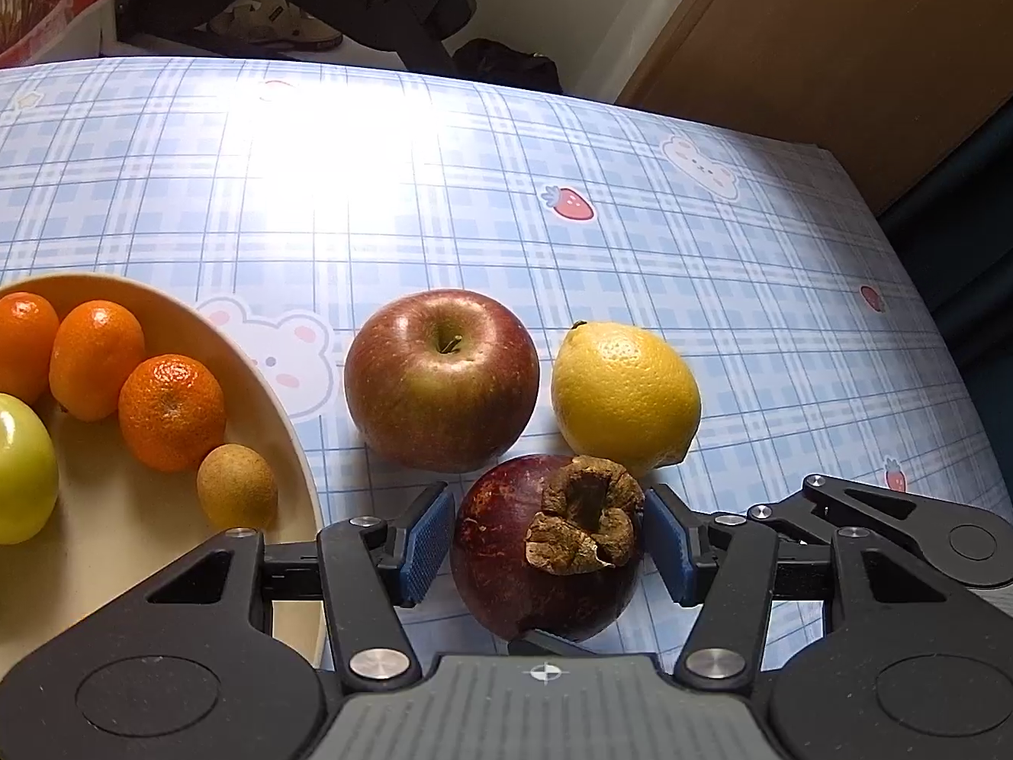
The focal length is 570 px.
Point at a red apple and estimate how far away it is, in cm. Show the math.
Pixel: (442, 368)
Opposite edges: (345, 381), (538, 381)
Apparent span = 538 - 345 = 193 px
True span ≈ 6.0 cm
Distance from the camera = focal length * true span / apparent span = 570 * 6.0 / 193 = 17.7 cm
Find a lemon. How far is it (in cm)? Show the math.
Pixel: (624, 392)
Opposite edges: (553, 369), (698, 423)
Apparent span = sqrt((698 - 553)^2 + (423 - 369)^2) = 155 px
True span ≈ 5.7 cm
Distance from the camera = focal length * true span / apparent span = 570 * 5.7 / 155 = 21.0 cm
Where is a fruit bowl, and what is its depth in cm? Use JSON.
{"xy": [123, 520], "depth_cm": 13.2}
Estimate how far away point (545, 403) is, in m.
0.235
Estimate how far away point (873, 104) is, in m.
0.465
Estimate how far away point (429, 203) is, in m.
0.261
